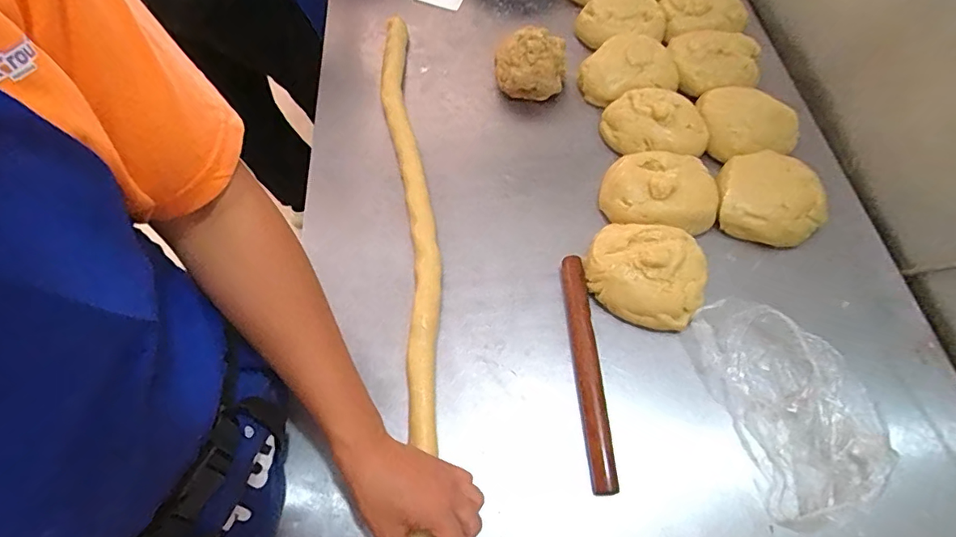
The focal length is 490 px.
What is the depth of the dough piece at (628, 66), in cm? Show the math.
Endpoints: (577, 82), (673, 59)
Real span ≈ 16.0 cm
Span in pixels = √((673 − 577)² + (82 − 59)²) = 99 px
Distance = focal length × real span ÷ span in pixels = 490 × 16.0 ÷ 99 = 79.2 cm
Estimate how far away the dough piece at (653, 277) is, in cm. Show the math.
Endpoints: (584, 275), (708, 275)
Real span ≈ 15.5 cm
Span in pixels = 708 − 584 = 124 px
Distance = focal length × real span ÷ span in pixels = 490 × 15.5 ÷ 124 = 61.2 cm
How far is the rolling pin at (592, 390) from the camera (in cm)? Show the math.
Endpoints: (569, 254), (607, 495)
Real span ≈ 28.8 cm
Span in pixels = √((607 − 569)² + (495 − 254)²) = 244 px
Distance = focal length × real span ÷ span in pixels = 490 × 28.8 ÷ 244 = 57.8 cm
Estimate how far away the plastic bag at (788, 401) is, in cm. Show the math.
Endpoints: (728, 298), (841, 524)
Real span ≈ 27.5 cm
Span in pixels = √((841 − 728)² + (524 − 298)²) = 253 px
Distance = focal length × real span ÷ span in pixels = 490 × 27.5 ÷ 253 = 53.3 cm
